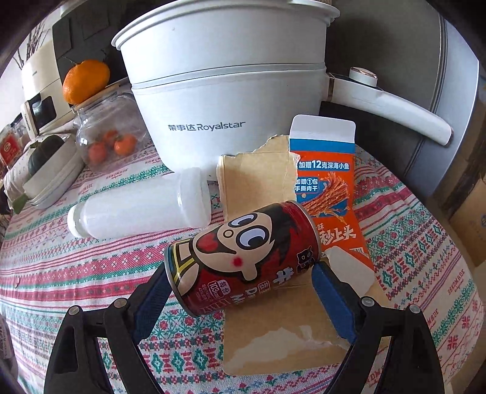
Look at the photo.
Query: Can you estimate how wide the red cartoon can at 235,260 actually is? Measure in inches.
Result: Somewhere near 1.7 inches.
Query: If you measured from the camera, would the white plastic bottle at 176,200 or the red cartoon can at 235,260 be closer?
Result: The red cartoon can is closer.
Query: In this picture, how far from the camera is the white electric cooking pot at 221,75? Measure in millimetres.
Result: 98 millimetres or so.
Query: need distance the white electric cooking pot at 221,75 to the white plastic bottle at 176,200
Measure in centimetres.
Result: About 9.4 centimetres apart.
